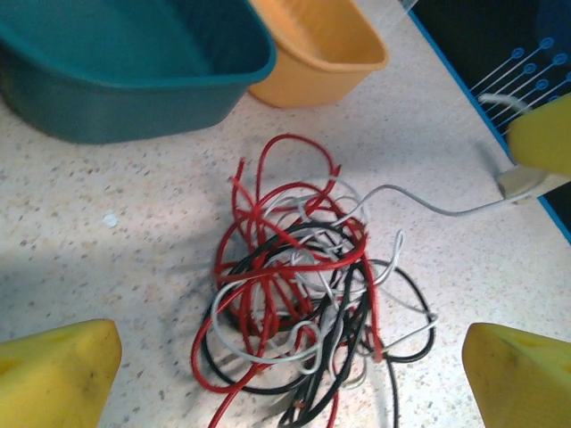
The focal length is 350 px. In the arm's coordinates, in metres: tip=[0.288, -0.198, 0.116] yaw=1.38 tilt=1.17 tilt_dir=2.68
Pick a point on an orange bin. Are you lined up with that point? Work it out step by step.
Orange bin: at (330, 48)
Spot straight below the gripper: (174, 390)
Error right in the image ≈ 0.098 m
Error up in the image ≈ 0.349 m
Image right, in the arm's axes = (cos(yaw), sin(yaw)) = (cos(1.38), sin(1.38)) = (0.190, 0.982)
Image up, in the arm's axes = (-sin(yaw), cos(yaw)) = (-0.982, 0.190)
Move = error right × image right + error up × image up = 0.098 × (0.190, 0.982) + 0.349 × (-0.982, 0.190) = (-0.324, 0.163) m
New position = tip + move = (0.288, -0.198) + (-0.324, 0.163) = (-0.036, -0.035) m
Distance to move = √((-0.324)² + 0.163²) = 0.363 m
Lined up (within 0.02 m)? 0.363 ≥ 0.02, so no
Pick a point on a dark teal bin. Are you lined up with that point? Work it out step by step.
Dark teal bin: at (76, 86)
Spot straight below the gripper: (174, 390)
Error right in the image ≈ -0.082 m
Error up in the image ≈ 0.105 m
Image right, in the arm's axes = (cos(yaw), sin(yaw)) = (cos(1.38), sin(1.38)) = (0.190, 0.982)
Image up, in the arm's axes = (-sin(yaw), cos(yaw)) = (-0.982, 0.190)
Move = error right × image right + error up × image up = -0.082 × (0.190, 0.982) + 0.105 × (-0.982, 0.190) = (-0.119, -0.061) m
New position = tip + move = (0.288, -0.198) + (-0.119, -0.061) = (0.169, -0.259) m
Distance to move = √((-0.119)² + (-0.061)²) = 0.134 m
Lined up (within 0.02 m)? 0.134 ≥ 0.02, so no
